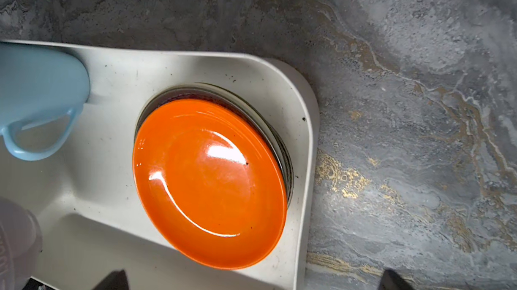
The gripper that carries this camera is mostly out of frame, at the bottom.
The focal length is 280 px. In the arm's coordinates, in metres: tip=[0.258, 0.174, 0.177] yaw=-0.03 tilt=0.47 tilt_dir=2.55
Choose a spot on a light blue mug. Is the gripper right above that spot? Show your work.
Light blue mug: pixel (9, 88)
Spot straight below the gripper: (307, 182)
Error right in the picture ≈ -0.259 m
Error up in the picture ≈ 0.044 m
Picture right, in the arm's axes = (cos(yaw), sin(yaw)) = (cos(-0.03), sin(-0.03)) = (1.000, -0.030)
Picture up, in the arm's axes = (-sin(yaw), cos(yaw)) = (0.030, 1.000)
Move = error right × picture right + error up × picture up = -0.259 × (1.000, -0.030) + 0.044 × (0.030, 1.000) = (-0.258, 0.052) m
Goal = tip + move = (0.258, 0.174) + (-0.258, 0.052) = (0.000, 0.226) m
Distance to move = √((-0.258)² + 0.052²) = 0.263 m
Lined up (within 0.02 m)? 0.263 ≥ 0.02, so no
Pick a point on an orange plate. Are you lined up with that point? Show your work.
Orange plate: pixel (208, 181)
Spot straight below the gripper: (307, 182)
Error right in the picture ≈ -0.097 m
Error up in the picture ≈ -0.033 m
Picture right, in the arm's axes = (cos(yaw), sin(yaw)) = (cos(-0.03), sin(-0.03)) = (1.000, -0.030)
Picture up, in the arm's axes = (-sin(yaw), cos(yaw)) = (0.030, 1.000)
Move = error right × picture right + error up × picture up = -0.097 × (1.000, -0.030) + (-0.033) × (0.030, 1.000) = (-0.098, -0.030) m
Goal = tip + move = (0.258, 0.174) + (-0.098, -0.030) = (0.160, 0.144) m
Distance to move = √((-0.098)² + (-0.030)²) = 0.102 m
Lined up (within 0.02 m)? 0.102 ≥ 0.02, so no
